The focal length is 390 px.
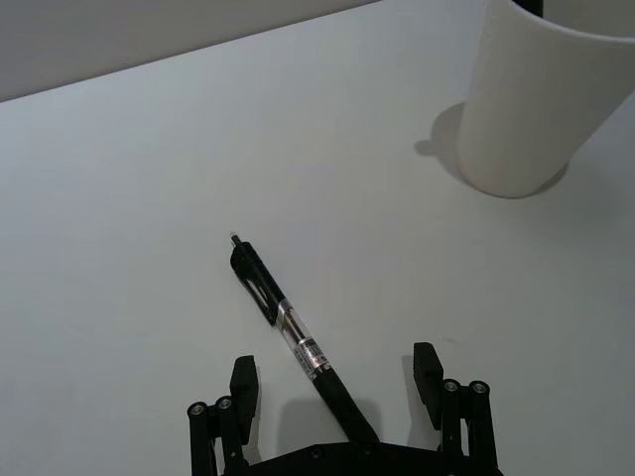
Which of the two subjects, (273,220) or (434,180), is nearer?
(273,220)

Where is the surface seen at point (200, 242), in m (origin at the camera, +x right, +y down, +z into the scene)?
(-0.070, 0.006, 0.232)

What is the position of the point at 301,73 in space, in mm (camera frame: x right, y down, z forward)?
(-15, -133, 328)

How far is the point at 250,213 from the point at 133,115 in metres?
0.133

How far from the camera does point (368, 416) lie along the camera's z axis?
186 millimetres

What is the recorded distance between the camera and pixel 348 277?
0.736 ft

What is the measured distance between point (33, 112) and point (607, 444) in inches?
16.39

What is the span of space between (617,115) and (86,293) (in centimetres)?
39.9

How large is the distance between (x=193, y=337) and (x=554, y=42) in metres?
0.212

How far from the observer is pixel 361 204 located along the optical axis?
0.828 feet

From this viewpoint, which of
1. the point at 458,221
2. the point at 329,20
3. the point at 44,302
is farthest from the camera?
the point at 329,20

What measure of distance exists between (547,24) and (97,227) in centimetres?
25.2

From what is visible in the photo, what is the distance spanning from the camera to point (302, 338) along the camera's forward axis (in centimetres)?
19.4

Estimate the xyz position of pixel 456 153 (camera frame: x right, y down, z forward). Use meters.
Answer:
(0.094, -0.054, 0.265)

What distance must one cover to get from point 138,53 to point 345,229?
0.233 meters

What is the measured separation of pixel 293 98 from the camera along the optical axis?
1.018ft

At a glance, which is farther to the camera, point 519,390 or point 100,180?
point 100,180

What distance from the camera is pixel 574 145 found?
210 millimetres

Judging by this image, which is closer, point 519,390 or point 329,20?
point 519,390

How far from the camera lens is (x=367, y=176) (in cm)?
26.6

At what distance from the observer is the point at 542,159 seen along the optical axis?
0.715ft

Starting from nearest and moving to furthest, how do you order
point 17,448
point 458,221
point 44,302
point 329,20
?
point 17,448 < point 44,302 < point 458,221 < point 329,20

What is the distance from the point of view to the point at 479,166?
24.1cm
